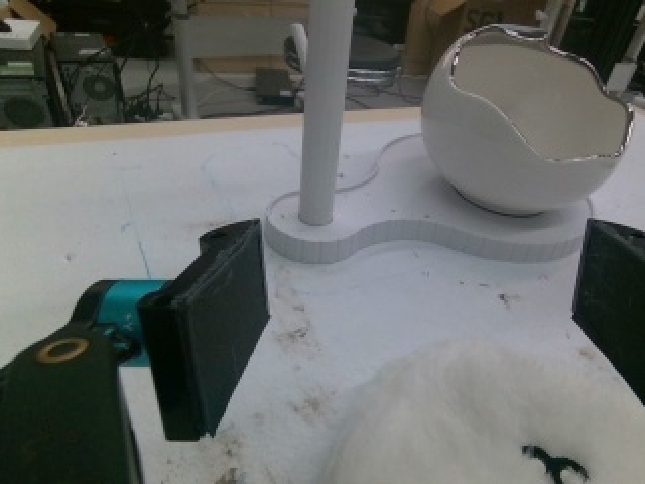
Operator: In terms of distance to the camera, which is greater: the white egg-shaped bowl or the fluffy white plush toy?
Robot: The white egg-shaped bowl
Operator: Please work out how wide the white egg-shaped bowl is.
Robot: Roughly 12.4 cm
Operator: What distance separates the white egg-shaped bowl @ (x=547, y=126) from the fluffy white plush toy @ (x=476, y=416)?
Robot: Roughly 23.8 cm
